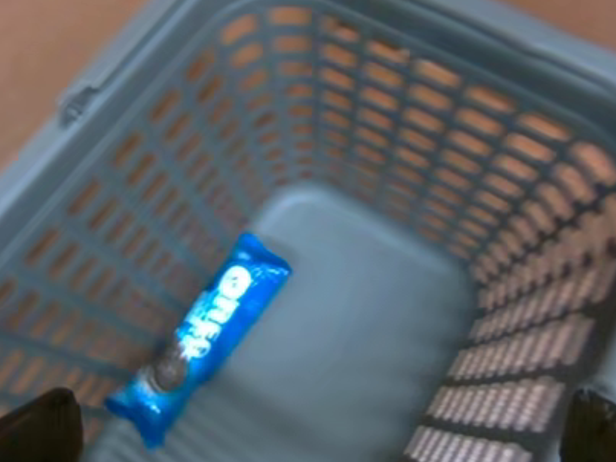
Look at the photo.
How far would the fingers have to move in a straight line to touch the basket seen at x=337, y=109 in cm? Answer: ~31.6 cm.
